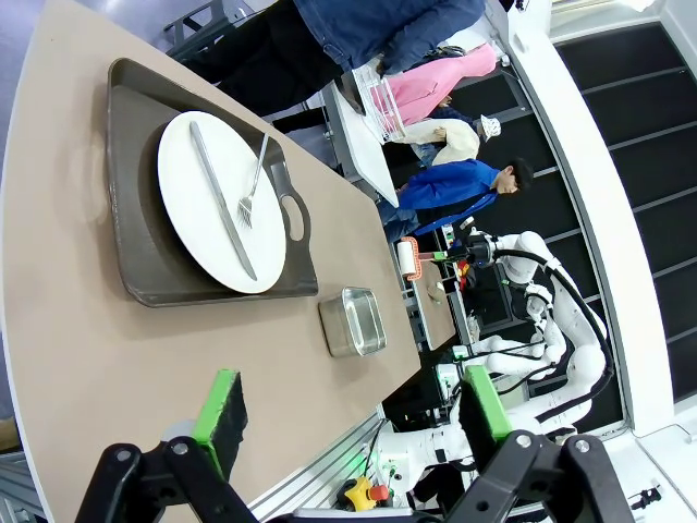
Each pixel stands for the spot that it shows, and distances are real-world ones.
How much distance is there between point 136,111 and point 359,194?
86.6cm

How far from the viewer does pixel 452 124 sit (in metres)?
3.252

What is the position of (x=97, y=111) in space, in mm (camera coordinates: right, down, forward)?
(-266, -166, 340)

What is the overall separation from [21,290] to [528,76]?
5.500m

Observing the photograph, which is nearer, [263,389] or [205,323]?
[205,323]

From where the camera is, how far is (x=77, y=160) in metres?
0.307

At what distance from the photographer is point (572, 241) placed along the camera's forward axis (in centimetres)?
444.7

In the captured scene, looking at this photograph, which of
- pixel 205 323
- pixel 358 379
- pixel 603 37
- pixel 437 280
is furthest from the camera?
pixel 603 37

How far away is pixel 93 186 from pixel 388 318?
867 millimetres

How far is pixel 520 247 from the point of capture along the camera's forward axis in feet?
3.782

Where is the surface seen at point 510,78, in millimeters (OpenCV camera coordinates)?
(2241, -2594, 4717)

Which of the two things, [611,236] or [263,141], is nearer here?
[263,141]

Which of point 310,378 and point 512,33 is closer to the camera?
point 310,378

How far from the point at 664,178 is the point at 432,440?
15.608 ft

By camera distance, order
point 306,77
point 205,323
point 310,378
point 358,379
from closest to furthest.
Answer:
point 205,323 → point 310,378 → point 358,379 → point 306,77

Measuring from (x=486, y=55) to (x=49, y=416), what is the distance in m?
2.601

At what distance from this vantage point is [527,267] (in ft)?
3.781

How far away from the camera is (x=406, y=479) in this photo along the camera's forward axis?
40.42 inches

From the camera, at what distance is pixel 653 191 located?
371.7 centimetres

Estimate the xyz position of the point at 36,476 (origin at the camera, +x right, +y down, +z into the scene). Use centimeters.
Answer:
(-21.8, 14.7, 18.6)

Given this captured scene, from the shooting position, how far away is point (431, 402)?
6.559 feet

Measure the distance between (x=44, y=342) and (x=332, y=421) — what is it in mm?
472

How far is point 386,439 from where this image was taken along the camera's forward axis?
3.574ft
